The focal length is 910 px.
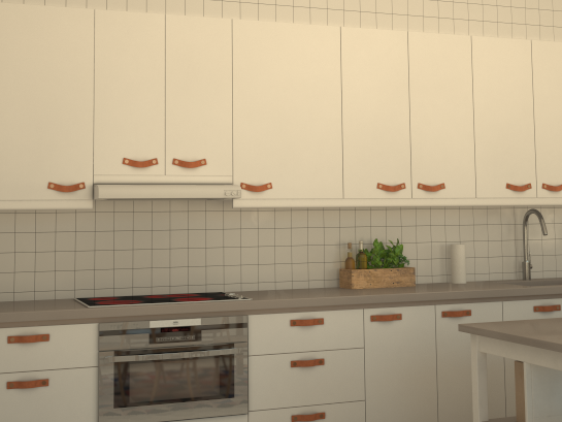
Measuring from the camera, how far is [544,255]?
18.3 feet

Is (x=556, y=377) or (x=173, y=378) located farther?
(x=173, y=378)

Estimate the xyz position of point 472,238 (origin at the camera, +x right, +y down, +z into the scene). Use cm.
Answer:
(114, 16, 542)

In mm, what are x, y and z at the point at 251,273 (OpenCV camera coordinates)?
(-159, 333, 4951)

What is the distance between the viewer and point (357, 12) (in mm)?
4833

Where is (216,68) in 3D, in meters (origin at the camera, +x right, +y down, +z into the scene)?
(-0.33, -0.71, 4.55)

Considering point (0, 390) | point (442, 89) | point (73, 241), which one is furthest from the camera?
point (442, 89)

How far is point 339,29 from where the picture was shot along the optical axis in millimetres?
4785

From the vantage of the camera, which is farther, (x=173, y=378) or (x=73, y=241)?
(x=73, y=241)

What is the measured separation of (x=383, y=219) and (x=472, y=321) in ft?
2.64

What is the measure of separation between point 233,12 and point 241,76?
331 millimetres

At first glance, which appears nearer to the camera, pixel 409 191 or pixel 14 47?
pixel 14 47

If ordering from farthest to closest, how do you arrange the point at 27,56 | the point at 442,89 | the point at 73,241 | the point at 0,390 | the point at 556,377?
the point at 442,89, the point at 73,241, the point at 27,56, the point at 0,390, the point at 556,377

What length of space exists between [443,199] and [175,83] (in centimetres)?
160

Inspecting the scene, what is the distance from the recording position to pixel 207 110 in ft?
14.9

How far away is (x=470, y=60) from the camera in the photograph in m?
5.05

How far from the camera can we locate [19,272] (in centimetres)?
455

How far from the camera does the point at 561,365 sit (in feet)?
10.7

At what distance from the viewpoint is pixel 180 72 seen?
177 inches

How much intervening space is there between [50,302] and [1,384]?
0.52 meters

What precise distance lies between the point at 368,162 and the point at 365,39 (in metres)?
0.66

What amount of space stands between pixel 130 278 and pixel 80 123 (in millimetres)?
874

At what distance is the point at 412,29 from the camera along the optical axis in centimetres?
494
